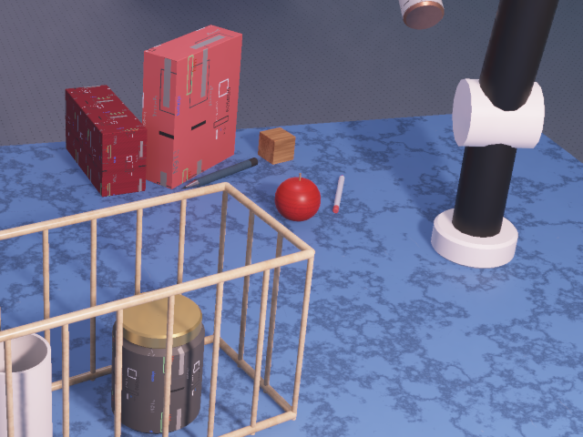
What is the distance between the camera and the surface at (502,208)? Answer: 1.44m
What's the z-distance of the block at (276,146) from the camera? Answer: 1.65m
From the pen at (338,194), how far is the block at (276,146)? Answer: 0.13m
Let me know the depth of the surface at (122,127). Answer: 1.51m
